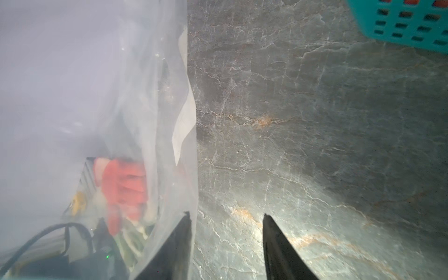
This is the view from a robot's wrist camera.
- Does reaching the teal basket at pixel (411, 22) mean moving the hand left or right?
= right
- How far away along the pointing direction is the teal basket from the gripper fingertips, in meters? Just the number.
= 0.047
- Homework: in the wrist camera image, how far above or below the gripper axis is the teal basket, in meters?
= up: 0.101
